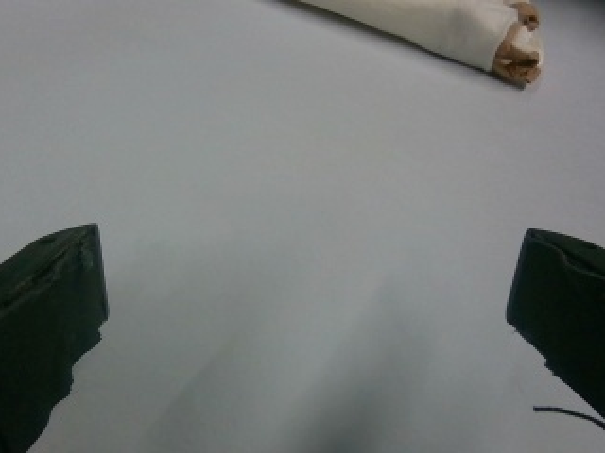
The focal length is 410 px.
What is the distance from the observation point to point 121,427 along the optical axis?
0.112 metres

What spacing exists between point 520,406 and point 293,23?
0.817ft

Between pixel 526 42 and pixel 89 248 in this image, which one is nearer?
pixel 89 248

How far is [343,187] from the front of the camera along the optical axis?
184 millimetres

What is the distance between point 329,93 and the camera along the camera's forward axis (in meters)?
0.228

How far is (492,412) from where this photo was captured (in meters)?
0.134

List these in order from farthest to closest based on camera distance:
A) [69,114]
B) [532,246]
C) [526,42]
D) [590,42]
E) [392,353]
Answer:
[590,42]
[526,42]
[69,114]
[392,353]
[532,246]

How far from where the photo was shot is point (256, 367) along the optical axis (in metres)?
0.129

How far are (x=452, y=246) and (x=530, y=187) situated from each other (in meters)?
0.062

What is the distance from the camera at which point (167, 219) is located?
0.520 feet

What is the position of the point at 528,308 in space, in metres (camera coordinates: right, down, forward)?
(0.046, 0.017, 0.088)

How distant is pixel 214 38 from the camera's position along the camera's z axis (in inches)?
9.76

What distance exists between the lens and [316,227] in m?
0.167

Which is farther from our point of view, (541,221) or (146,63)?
(146,63)

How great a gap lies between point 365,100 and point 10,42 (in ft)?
0.664

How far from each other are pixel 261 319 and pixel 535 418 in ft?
0.302

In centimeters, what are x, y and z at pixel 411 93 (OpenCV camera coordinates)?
(6.1, -7.6, 23.9)

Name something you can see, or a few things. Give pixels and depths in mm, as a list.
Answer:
- cloth [435,23]: 258 mm
